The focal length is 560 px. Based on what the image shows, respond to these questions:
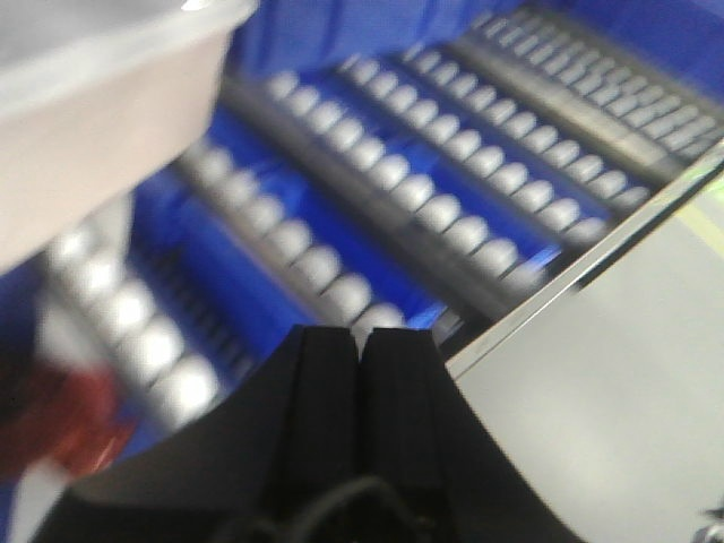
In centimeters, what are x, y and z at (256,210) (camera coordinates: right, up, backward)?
(-8.2, 3.2, -49.2)

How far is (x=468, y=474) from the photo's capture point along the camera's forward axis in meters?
0.076

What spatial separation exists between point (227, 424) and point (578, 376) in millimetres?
1589

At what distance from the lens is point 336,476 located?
7.7cm

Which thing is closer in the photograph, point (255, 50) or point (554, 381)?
point (255, 50)

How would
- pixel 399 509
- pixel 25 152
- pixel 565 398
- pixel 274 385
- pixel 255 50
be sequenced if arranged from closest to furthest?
pixel 399 509, pixel 274 385, pixel 25 152, pixel 255 50, pixel 565 398

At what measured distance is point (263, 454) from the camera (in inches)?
2.93

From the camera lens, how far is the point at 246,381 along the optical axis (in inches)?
3.81

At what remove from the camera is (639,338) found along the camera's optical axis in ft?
5.242

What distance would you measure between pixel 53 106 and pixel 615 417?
1545 millimetres

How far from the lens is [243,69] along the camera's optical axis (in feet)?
1.929

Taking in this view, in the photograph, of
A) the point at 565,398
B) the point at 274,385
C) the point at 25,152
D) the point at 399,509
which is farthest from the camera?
the point at 565,398

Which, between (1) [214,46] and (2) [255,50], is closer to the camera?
(1) [214,46]

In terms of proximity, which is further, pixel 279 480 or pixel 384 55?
pixel 384 55

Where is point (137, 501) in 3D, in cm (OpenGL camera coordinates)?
(-2.3, -2.7, -6.0)

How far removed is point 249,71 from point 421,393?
541 mm

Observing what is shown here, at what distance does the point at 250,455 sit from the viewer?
74 mm

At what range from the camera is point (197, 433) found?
8.0cm

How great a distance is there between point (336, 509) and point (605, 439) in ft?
5.200

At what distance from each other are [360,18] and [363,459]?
0.641 m

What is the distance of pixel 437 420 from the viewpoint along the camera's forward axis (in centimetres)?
8.8

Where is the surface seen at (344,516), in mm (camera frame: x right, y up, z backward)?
(-1, -35, -73)
